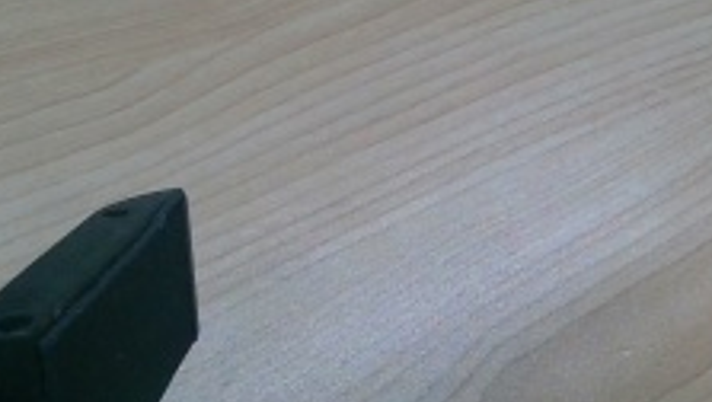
quick q: pixel (627, 349) under 300 millimeters from the cam?
yes
What is the depth value of pixel (598, 189)?
166 millimeters
How far back from the lens is pixel (413, 71)?
191 millimeters
Estimate depth: pixel (68, 390).
68 millimeters
Answer this for the image: pixel (106, 295) closer to the camera than pixel (100, 52)?
yes
Find the distance between pixel (43, 205) and the camera.
159 millimeters
